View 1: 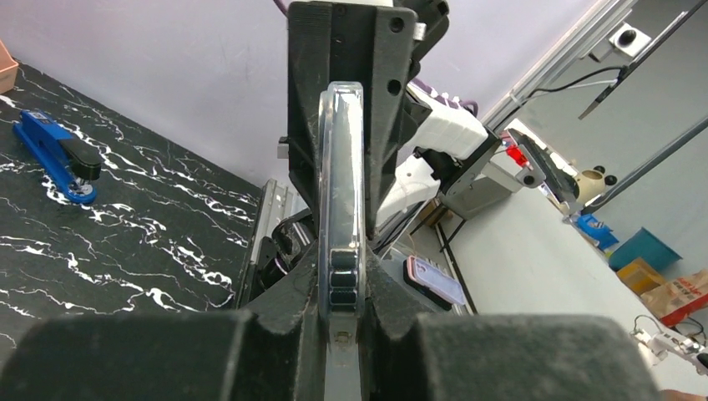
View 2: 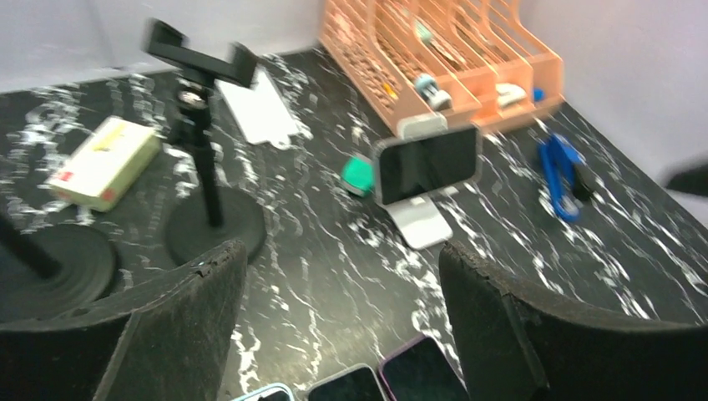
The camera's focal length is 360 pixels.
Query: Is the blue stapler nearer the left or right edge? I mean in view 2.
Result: right
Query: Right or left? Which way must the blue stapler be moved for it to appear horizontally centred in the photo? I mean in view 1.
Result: right
